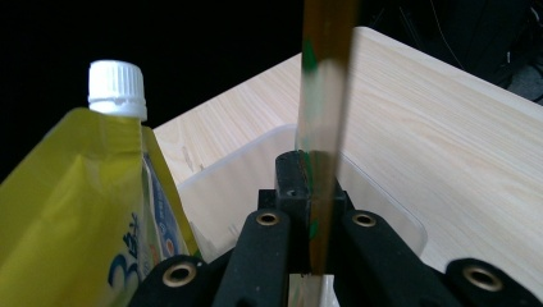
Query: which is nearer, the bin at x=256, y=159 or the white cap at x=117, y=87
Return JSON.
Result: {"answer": "white cap"}
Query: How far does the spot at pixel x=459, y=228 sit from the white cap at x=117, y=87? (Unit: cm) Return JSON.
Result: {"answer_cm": 26.7}
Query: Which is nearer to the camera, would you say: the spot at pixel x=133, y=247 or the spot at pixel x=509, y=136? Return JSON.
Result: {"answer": "spot at pixel x=133, y=247"}
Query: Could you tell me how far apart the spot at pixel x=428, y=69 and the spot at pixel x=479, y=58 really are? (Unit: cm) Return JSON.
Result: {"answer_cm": 98.8}
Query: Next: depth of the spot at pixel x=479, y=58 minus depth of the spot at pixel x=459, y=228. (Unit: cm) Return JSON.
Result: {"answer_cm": 85.5}
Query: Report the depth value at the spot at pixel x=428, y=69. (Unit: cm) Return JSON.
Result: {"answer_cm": 36.3}
